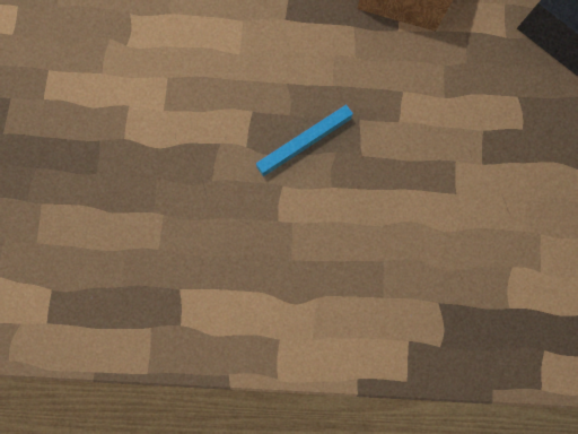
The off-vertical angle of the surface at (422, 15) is 0°.
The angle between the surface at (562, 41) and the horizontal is 90°.
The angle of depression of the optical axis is 78°.
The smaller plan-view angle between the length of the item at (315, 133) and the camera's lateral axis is 35°.
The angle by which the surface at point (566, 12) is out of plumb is 90°.
